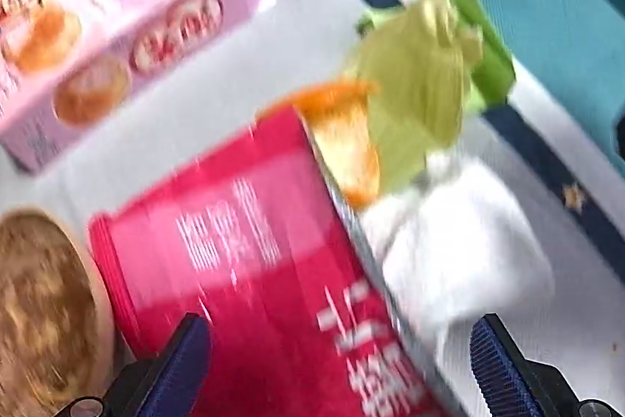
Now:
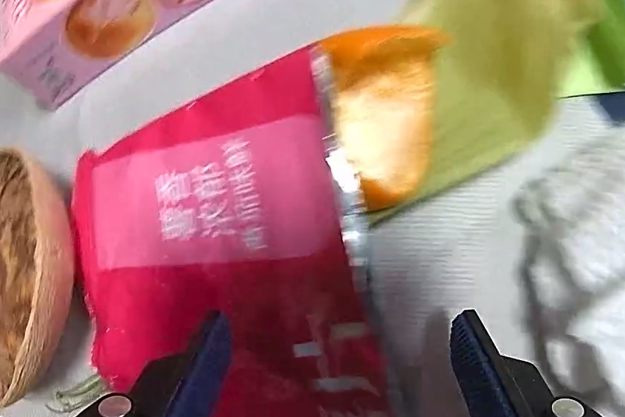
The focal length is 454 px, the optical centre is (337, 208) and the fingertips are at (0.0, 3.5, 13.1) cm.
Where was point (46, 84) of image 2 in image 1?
[34, 152]
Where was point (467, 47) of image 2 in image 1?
[389, 91]
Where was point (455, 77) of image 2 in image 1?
[382, 113]
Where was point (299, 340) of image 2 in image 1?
[322, 316]
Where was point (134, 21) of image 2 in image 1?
[112, 91]
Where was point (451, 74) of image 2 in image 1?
[379, 111]
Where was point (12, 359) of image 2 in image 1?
[48, 407]
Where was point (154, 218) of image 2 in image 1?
[183, 254]
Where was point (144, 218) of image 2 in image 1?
[173, 256]
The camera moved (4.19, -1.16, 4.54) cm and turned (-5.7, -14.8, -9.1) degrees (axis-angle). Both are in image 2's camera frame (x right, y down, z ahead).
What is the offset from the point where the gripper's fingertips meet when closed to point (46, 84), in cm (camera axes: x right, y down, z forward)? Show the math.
Same point in image 1: (34, 152)
Lens distortion: significant, but it mostly cancels in the depth
With the camera's turn undone = (34, 152) rotated by (5.7, 14.8, 9.1) degrees = (191, 81)
Parallax in x = 191 − 46 = 145 px
Pixels from centre = 191 − 337 = -146 px
Depth = (focal length × move right − pixels from centre × move ahead) ÷ parallax = (454 × 4.19 − (-146) × 4.54) ÷ 145 = (1902.26 − (-662.84)) ÷ 145 = 2565.1 ÷ 145 = 17.7 cm
Right of the camera ≈ -13.8 cm
Down from the camera ≈ -5.8 cm
From the fingertips = (right, down, depth) − fingertips = (-13.8, -5.8, 17.7) − (0.0, 3.5, 13.1) = (-13.8, -9.3, 4.6) cm
Between the fingers? no
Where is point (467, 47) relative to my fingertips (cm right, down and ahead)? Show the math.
Same point in image 1: (389, 91)
Lens distortion: too large to triangulate
Estimated depth ≈ 14.1 cm
Right of the camera ≈ 4.4 cm
Down from the camera ≈ -5.4 cm
From the fingertips = (right, down, depth) − fingertips = (4.4, -5.4, 14.1) − (0.0, 3.5, 13.1) = (4.4, -8.9, 1.0) cm
Between the fingers? no
